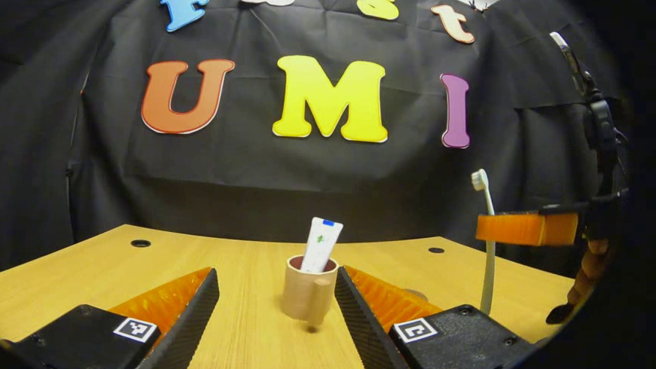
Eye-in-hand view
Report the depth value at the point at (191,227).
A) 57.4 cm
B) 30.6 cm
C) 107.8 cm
A
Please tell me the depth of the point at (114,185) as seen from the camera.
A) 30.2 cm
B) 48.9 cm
B
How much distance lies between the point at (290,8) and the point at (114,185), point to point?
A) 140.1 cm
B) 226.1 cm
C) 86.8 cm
C
